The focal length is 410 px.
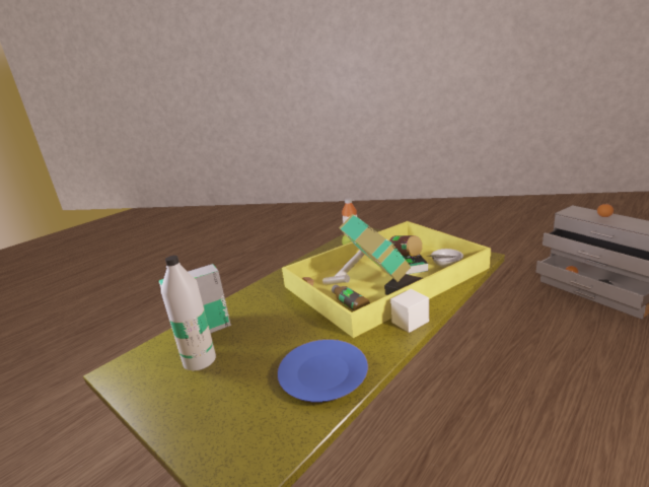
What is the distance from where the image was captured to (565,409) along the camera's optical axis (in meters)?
1.696

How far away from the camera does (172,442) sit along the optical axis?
87.7cm

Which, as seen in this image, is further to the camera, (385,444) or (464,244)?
(385,444)

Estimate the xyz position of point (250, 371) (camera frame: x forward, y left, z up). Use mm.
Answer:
(1061, 190, -332)

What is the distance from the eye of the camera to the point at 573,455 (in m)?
1.506

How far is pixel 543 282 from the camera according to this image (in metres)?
2.612

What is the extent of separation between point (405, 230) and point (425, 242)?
106mm

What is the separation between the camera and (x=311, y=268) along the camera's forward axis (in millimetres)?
1497

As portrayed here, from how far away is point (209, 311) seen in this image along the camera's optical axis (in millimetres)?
1220

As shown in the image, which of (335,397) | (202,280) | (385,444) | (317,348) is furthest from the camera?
(385,444)

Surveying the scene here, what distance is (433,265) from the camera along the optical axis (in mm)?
1490

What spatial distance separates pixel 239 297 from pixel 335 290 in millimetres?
344

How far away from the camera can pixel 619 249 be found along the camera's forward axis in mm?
2317

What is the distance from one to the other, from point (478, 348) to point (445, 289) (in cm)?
94.8

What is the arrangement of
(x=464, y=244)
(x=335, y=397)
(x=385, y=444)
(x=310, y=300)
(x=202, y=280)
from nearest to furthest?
(x=335, y=397) < (x=202, y=280) < (x=310, y=300) < (x=464, y=244) < (x=385, y=444)

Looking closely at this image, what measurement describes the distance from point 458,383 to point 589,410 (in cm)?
51.4

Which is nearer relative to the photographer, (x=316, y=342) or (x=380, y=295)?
(x=316, y=342)

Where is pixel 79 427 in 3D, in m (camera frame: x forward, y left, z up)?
(1.881, 1.123, -0.844)

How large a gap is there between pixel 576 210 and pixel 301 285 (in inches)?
79.32

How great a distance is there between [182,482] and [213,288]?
53.0 cm

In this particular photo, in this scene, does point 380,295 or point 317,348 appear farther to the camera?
point 380,295

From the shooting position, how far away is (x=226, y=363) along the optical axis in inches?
43.38

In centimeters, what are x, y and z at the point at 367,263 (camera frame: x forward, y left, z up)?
(156.0, -16.4, -7.5)
